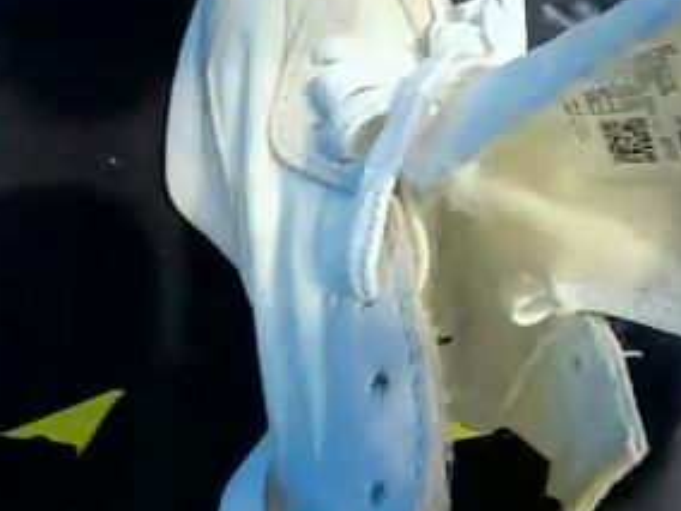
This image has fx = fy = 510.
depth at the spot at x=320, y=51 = 4.1 inches
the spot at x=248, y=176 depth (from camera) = 4.0 inches
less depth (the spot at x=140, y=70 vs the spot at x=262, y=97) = the spot at x=262, y=97
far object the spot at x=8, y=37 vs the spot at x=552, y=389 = the spot at x=8, y=37
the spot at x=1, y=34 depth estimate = 5.5 inches
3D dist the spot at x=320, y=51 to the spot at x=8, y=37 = 4.9 inches
